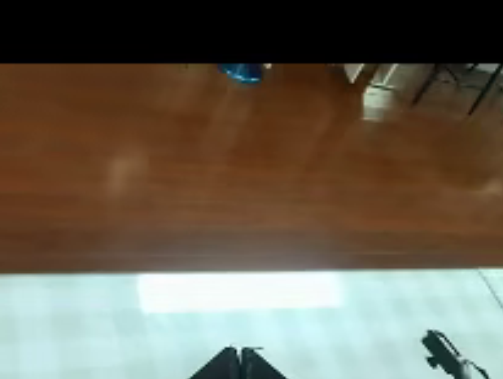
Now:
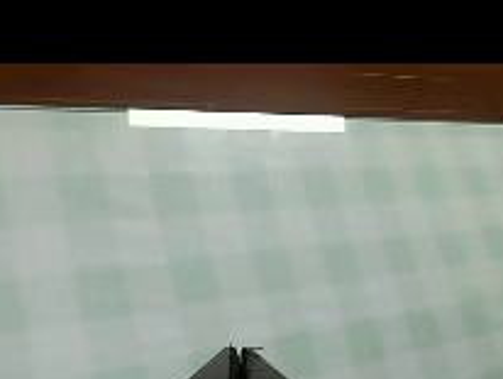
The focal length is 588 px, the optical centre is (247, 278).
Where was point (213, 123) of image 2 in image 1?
[158, 276]
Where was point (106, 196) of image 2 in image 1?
[81, 324]
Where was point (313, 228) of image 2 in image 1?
[231, 341]
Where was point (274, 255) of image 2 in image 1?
[201, 359]
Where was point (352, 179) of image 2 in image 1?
[262, 308]
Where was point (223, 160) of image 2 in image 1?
[164, 299]
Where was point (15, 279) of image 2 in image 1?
[19, 375]
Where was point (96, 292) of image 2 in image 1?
out of view
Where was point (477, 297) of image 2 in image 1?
out of view
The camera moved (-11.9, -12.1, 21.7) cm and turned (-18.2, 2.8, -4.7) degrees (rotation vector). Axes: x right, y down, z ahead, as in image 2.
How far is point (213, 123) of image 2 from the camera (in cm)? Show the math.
Same point in image 1: (158, 276)
Lens distortion: small
With the camera's turn undone = (158, 276) rotated by (18.2, -2.8, 4.7) degrees = (131, 72)
Shift in x = 131 - 213 = -82 px
Pixels from centre = 131 - 247 = -116 px
Depth = (focal length * move right - pixels from centre * move ahead) / shift = (588 * (-11.9) - (-116) * 21.7) / (-82) = (-6997.2 - (-2517.2)) / (-82) = -4480 / (-82) = 54.6 cm
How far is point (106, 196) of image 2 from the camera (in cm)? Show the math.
Same point in image 1: (81, 324)
Lens distortion: small
With the camera's turn undone = (81, 324) rotated by (18.2, -2.8, 4.7) degrees = (48, 118)
Shift in y = 118 - 196 = -78 px
Pixels from centre = 118 - 278 = -160 px
Depth = (focal length * move down - pixels from centre * move ahead) / shift = (588 * (-12.1) - (-160) * 21.7) / (-78) = (-7114.8 - (-3472)) / (-78) = -3642.8 / (-78) = 46.7 cm
